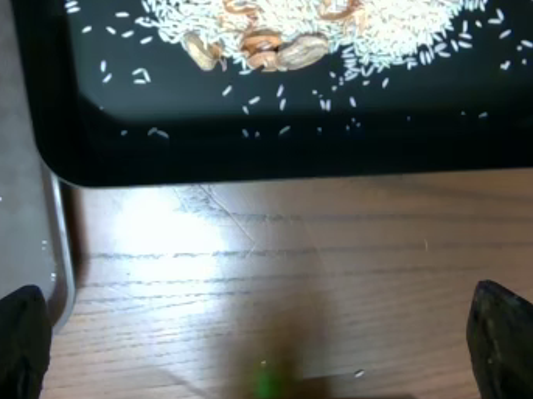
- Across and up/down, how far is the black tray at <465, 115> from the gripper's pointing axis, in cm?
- To center the black tray at <465, 115> on the tool axis, the gripper moves 11.6 cm right and 2.8 cm down.
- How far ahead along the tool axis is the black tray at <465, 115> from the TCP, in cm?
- Looks like 18.2 cm.
